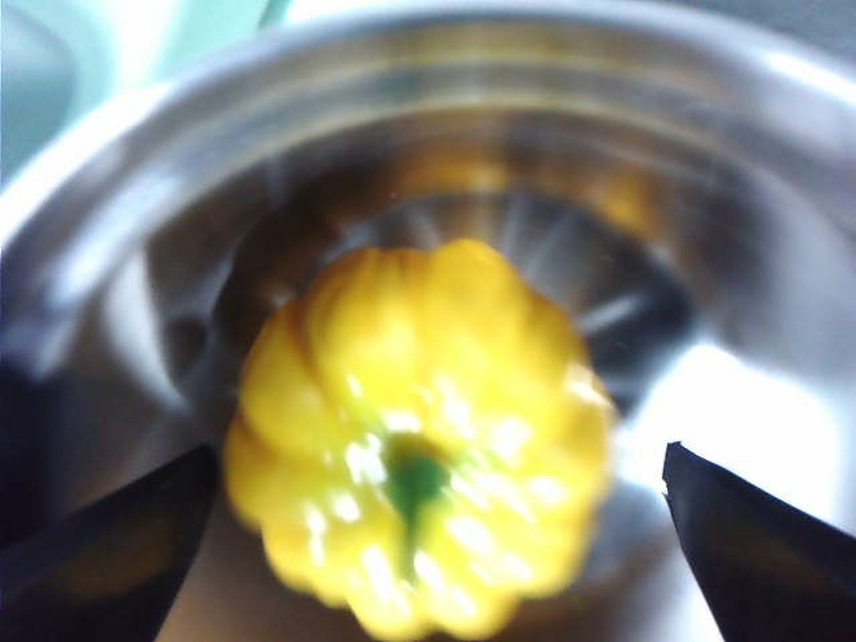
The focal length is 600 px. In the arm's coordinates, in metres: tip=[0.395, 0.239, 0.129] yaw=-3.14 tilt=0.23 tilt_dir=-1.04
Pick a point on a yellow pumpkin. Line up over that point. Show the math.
Yellow pumpkin: at (421, 428)
Where the gripper would land: (443, 463)
Gap right in the picture ≈ -0.003 m
Gap up in the picture ≈ 0.010 m
Picture right, in the arm's axes = (cos(yaw), sin(yaw)) = (cos(-3.14), sin(-3.14)) = (-1.000, -0.002)
Picture up, in the arm's axes = (-sin(yaw), cos(yaw)) = (0.002, -1.000)
Move = gap right * picture right + gap up * picture up = -0.003 * (-1.000, -0.002) + 0.010 * (0.002, -1.000) = (0.003, -0.010) m
New position = tip + move = (0.395, 0.239) + (0.003, -0.010) = (0.398, 0.229) m
Length of the move = sqrt(0.003^2 + (-0.010)^2) = 0.010 m
Lined up to begin with (within 0.02 m)? 0.010 < 0.02, so yes
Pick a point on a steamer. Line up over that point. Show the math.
Steamer: at (403, 55)
Where the gripper would land: (443, 463)
Gap right in the picture ≈ -0.016 m
Gap up in the picture ≈ 0.088 m
Picture right, in the arm's axes = (cos(yaw), sin(yaw)) = (cos(-3.14), sin(-3.14)) = (-1.000, -0.002)
Picture up, in the arm's axes = (-sin(yaw), cos(yaw)) = (0.002, -1.000)
Move = gap right * picture right + gap up * picture up = -0.016 * (-1.000, -0.002) + 0.088 * (0.002, -1.000) = (0.016, -0.088) m
New position = tip + move = (0.395, 0.239) + (0.016, -0.088) = (0.411, 0.151) m
Length of the move = sqrt(0.016^2 + (-0.088)^2) = 0.089 m
Lined up to begin with (within 0.02 m)? 0.089 >= 0.02, so no
